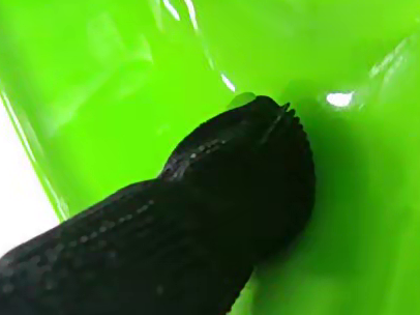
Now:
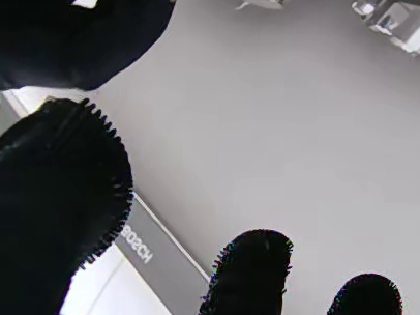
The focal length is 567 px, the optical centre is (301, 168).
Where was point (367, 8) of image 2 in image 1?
out of view
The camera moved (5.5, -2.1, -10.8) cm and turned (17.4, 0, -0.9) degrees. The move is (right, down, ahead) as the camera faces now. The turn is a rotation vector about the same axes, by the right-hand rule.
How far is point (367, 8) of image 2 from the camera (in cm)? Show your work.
Same point in image 1: out of view, so can't triangulate
Depth ~ 57.6 cm
